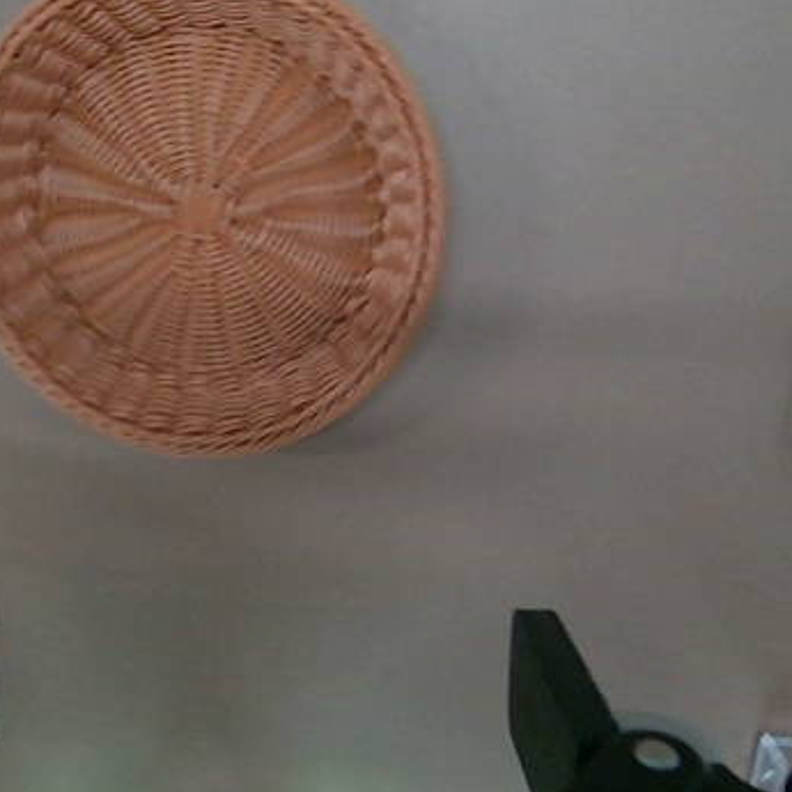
> Could you work out the full three-part move from my fingertips to the basket located at column 200, row 200? Use a full sentence.
The move that takes the tool tip to the basket located at column 200, row 200, in its own frame, is 6.2 centimeters to the left, 7.1 centimeters up and 41.2 centimeters forward.
